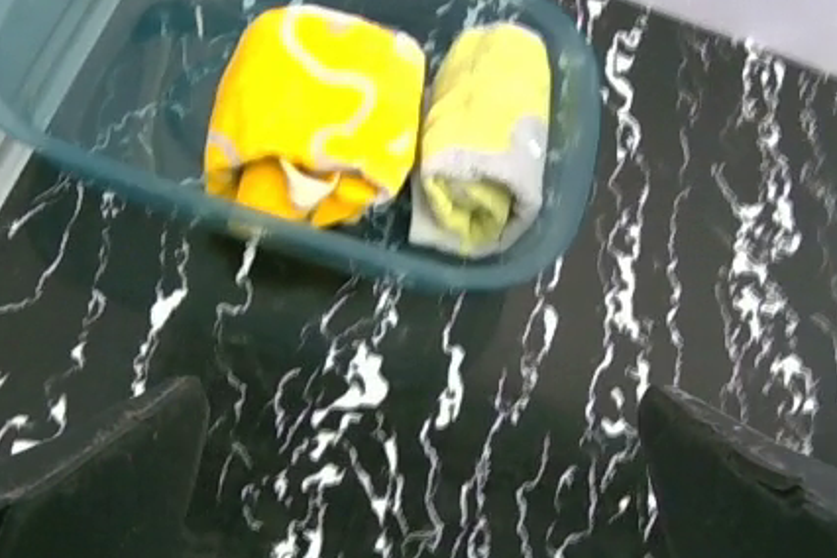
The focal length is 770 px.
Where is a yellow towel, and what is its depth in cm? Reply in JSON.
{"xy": [321, 89], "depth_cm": 45.1}
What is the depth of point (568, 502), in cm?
45.7
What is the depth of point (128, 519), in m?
0.112
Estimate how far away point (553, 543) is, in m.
0.444
